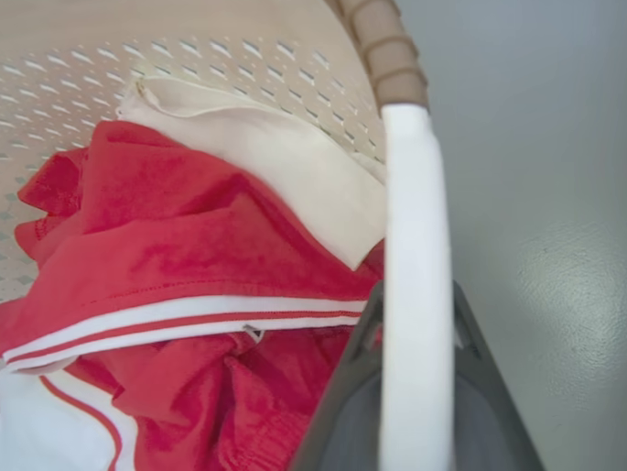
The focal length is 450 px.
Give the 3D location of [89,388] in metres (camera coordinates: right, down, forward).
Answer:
(-0.086, 0.060, 0.189)

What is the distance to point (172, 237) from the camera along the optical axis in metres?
0.171

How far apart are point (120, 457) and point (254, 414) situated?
5.9cm

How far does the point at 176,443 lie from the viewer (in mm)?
171

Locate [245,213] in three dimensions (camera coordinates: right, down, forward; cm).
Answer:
(-2.5, -0.8, 18.0)

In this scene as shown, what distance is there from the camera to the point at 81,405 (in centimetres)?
18.8

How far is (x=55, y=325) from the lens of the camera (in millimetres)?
177

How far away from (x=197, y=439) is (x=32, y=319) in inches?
3.02

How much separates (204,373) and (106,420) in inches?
1.95

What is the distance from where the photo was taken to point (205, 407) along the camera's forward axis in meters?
0.168

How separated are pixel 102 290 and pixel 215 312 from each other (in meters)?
0.040

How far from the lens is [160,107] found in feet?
0.650

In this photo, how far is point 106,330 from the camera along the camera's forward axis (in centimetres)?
16.5

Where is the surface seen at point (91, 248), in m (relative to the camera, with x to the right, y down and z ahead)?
(-0.078, 0.005, 0.176)

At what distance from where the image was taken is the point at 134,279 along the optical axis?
16.7cm

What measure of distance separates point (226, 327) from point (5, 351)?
89 mm

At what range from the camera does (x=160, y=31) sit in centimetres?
17.6

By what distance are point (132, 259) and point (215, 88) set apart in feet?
0.249
